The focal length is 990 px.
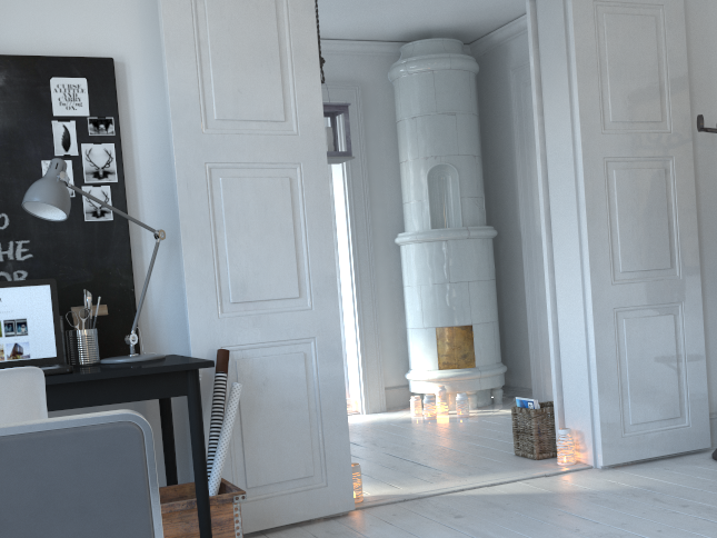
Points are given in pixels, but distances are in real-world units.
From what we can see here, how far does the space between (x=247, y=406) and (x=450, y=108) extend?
12.8ft

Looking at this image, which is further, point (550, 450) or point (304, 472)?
point (550, 450)

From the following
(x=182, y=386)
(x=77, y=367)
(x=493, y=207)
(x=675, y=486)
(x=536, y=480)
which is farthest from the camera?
(x=493, y=207)

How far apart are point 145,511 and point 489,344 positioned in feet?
19.2

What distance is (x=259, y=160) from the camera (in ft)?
13.2

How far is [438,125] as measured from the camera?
7246 mm

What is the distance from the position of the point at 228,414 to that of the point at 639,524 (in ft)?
5.19

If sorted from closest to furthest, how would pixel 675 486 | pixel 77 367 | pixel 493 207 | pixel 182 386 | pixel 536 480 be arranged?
pixel 182 386 < pixel 77 367 < pixel 675 486 < pixel 536 480 < pixel 493 207

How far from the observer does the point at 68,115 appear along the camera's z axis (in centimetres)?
380

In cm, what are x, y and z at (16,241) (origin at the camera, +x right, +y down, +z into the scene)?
(-126, -10, 371)

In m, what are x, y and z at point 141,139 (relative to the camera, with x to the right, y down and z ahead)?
(-0.85, -0.50, 3.96)

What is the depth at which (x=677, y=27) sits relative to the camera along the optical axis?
16.0ft

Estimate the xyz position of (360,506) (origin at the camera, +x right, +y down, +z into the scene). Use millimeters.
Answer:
(9, 1034, 4243)

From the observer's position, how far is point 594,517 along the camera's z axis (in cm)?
374

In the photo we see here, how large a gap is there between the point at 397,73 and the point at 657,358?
3442 millimetres

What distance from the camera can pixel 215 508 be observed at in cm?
338

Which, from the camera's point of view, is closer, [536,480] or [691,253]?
[536,480]

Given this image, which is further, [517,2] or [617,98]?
[517,2]

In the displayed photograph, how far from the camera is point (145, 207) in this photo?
3952 mm

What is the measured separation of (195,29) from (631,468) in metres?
2.78

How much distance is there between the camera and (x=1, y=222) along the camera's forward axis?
3.70 metres

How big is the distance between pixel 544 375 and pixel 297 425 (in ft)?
11.8

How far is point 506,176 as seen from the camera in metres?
7.66
